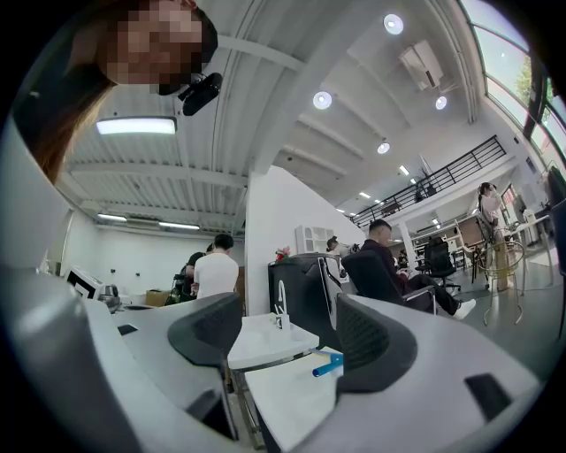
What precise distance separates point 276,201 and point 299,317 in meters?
2.506

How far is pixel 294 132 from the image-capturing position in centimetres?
489.9

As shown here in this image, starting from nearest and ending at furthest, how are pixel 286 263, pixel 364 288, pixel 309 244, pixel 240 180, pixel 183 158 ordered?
1. pixel 364 288
2. pixel 286 263
3. pixel 183 158
4. pixel 240 180
5. pixel 309 244

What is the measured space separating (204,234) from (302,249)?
3493 millimetres

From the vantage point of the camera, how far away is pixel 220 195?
2.874 metres

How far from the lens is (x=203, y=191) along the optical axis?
264.1 centimetres

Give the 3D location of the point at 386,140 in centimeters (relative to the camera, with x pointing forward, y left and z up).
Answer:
(478.7, -479.5, 418.7)

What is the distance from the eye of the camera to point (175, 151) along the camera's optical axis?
1.624 meters

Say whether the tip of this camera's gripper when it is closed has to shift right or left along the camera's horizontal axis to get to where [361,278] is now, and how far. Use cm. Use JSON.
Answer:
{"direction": "right", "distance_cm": 60.0}

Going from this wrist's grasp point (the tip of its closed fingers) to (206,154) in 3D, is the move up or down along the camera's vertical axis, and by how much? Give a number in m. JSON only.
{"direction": "up", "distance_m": 1.233}

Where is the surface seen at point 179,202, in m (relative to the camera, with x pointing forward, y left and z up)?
(2.906, 2.722, 0.678)

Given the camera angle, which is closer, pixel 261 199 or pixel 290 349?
pixel 290 349

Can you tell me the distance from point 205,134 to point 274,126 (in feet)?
3.319

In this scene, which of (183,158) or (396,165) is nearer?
(183,158)

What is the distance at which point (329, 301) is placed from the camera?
1.221 meters

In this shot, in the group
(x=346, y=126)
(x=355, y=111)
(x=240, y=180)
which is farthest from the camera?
(x=346, y=126)

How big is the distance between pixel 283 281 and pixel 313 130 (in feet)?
19.600

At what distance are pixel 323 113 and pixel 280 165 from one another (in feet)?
9.701

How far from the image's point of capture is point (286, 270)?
1.322 meters

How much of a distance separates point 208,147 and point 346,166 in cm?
721.7

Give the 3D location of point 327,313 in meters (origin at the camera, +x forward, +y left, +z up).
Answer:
(1.166, -0.423, -0.843)

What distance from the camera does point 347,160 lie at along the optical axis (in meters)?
6.359

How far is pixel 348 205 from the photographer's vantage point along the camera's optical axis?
7598 millimetres

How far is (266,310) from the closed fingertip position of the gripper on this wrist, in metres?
1.591

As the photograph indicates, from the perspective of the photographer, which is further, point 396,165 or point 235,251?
point 396,165

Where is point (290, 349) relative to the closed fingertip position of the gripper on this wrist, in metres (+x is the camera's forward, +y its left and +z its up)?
(0.427, -0.035, -0.551)

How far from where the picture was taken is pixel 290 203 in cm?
333.1
